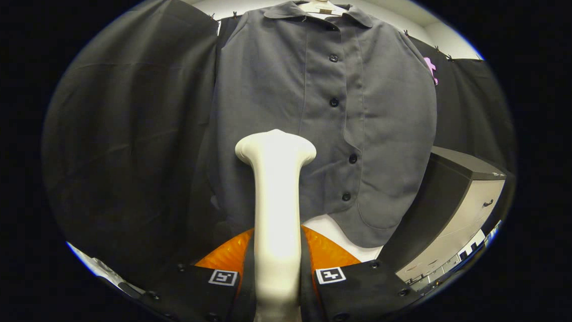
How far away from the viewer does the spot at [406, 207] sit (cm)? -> Approx. 25.4 centimetres
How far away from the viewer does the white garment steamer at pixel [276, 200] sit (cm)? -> Approx. 12.1 centimetres
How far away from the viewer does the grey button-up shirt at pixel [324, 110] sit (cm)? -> Approx. 25.9 centimetres
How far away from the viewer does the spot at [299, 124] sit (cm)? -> Approx. 26.9 centimetres
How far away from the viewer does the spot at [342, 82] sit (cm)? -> Approx. 24.0 centimetres
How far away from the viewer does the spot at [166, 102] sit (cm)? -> Approx. 57.6 centimetres
